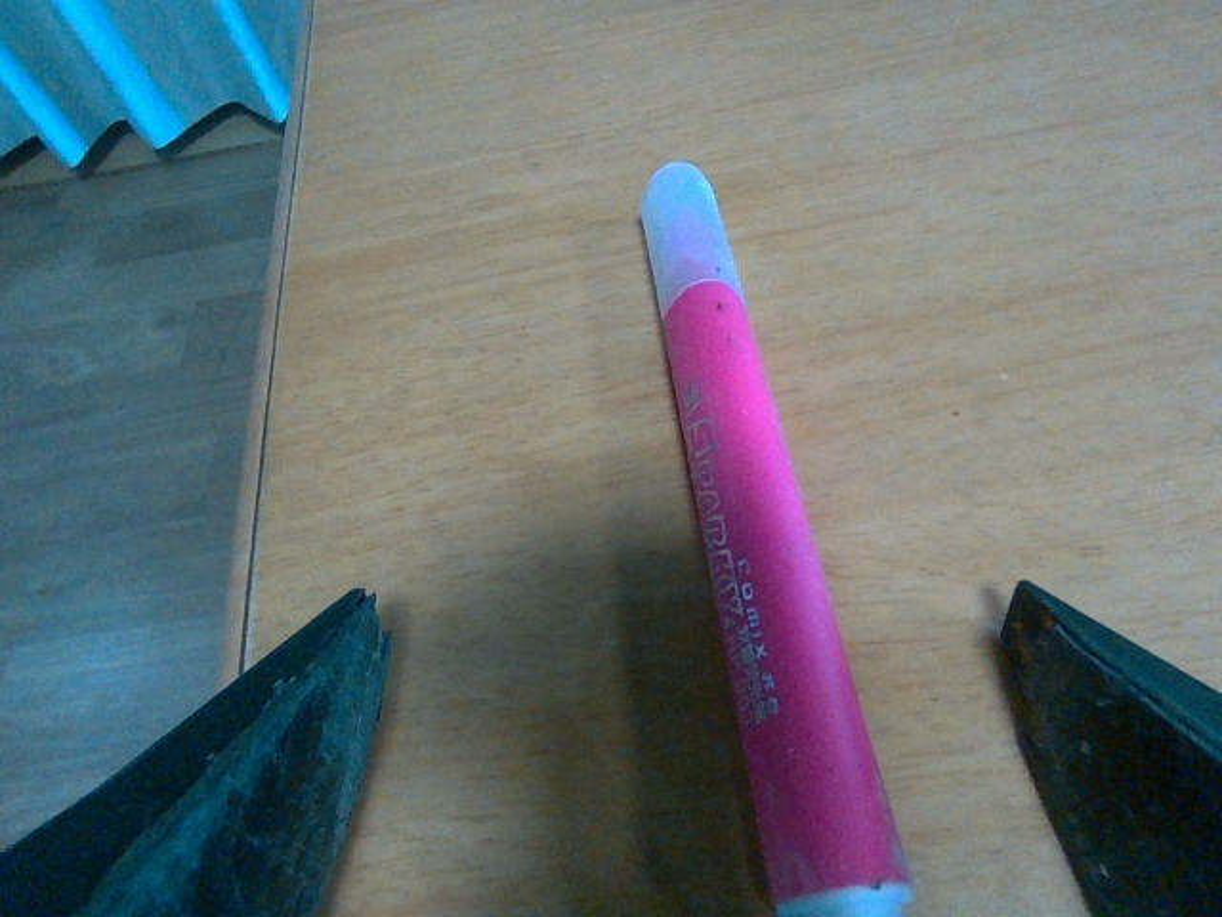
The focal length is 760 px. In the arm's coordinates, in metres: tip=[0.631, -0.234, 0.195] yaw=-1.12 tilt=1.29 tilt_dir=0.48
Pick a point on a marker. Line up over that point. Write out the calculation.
Marker: pixel (762, 554)
Going straight down, the gripper lands at: (678, 670)
Gap right in the image: about 0.012 m
Gap up in the image: about 0.008 m
Image right, in the arm's axes = (cos(yaw), sin(yaw)) = (cos(-1.12), sin(-1.12)) = (0.436, -0.900)
Image up, in the arm's axes = (-sin(yaw), cos(yaw)) = (0.900, 0.436)
Move = gap right * image right + gap up * image up = 0.012 * (0.436, -0.900) + 0.008 * (0.900, 0.436) = (0.012, -0.007) m
Goal = tip + move = (0.631, -0.234) + (0.012, -0.007) = (0.643, -0.241) m
Length of the move = sqrt(0.012^2 + (-0.007)^2) = 0.014 m
Lined up before the move (within 0.02 m)? 0.014 < 0.02, so yes
